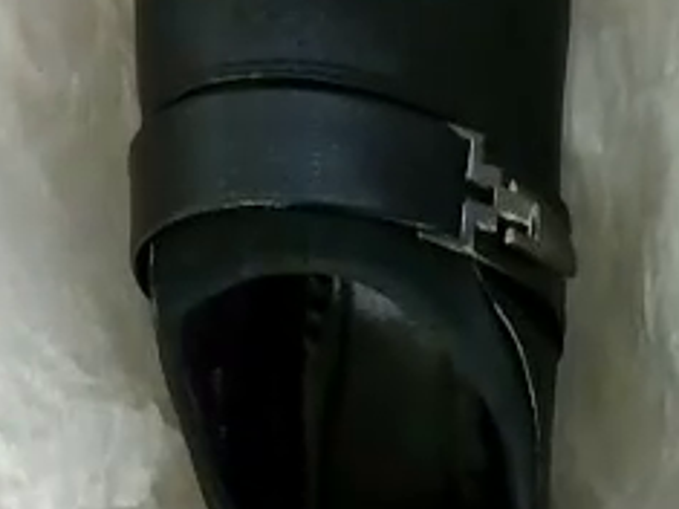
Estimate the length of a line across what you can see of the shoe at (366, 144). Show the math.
Physical span ≈ 8.5 cm
Edge pixels: (133, 149), (558, 141)
Span in pixels = √((558 - 133)² + (149 - 141)²) = 425 px
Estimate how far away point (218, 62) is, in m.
0.181
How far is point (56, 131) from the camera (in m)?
0.205
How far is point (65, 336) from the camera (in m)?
0.203
